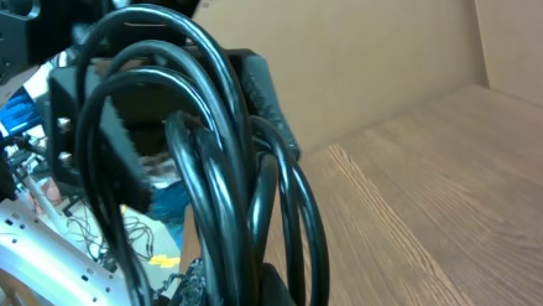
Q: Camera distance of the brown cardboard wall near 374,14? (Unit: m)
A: 0.946 m, roughly.
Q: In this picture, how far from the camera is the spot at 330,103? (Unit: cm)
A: It's roughly 101.3 cm from the lens.
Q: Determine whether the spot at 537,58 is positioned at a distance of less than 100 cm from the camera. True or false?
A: True
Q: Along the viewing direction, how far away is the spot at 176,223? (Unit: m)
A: It's 1.100 m away.
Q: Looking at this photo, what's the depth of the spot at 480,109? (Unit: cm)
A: Roughly 91.8 cm from the viewpoint.
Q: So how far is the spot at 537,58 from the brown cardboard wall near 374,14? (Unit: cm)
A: My estimate is 34.3 cm.
